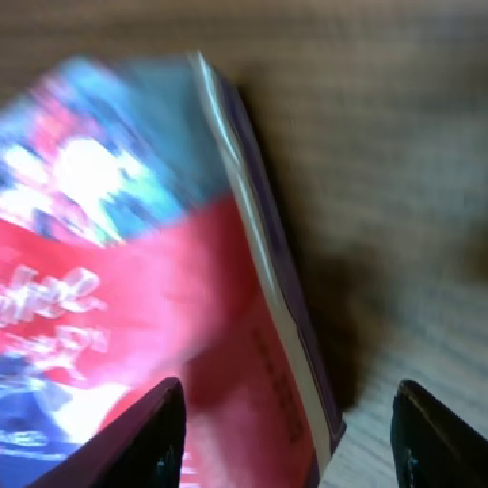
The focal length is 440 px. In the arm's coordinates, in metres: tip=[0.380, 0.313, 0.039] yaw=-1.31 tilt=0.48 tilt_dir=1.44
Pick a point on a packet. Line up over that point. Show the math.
Packet: at (80, 221)
Spot straight below the gripper: (354, 318)
Offset right in the image ~ -0.050 m
Offset up in the image ~ 0.036 m
Image right, in the arm's axes = (cos(yaw), sin(yaw)) = (cos(-1.31), sin(-1.31)) = (0.258, -0.966)
Image up, in the arm's axes = (-sin(yaw), cos(yaw)) = (0.966, 0.258)
Move = offset right * image right + offset up * image up = -0.050 * (0.258, -0.966) + 0.036 * (0.966, 0.258) = (0.022, 0.058) m
New position = tip + move = (0.380, 0.313) + (0.022, 0.058) = (0.402, 0.371) m
Length of the move = sqrt(0.022**2 + 0.058**2) = 0.062 m
Lined up before the move (within 0.02 m)? 0.062 >= 0.02, so no
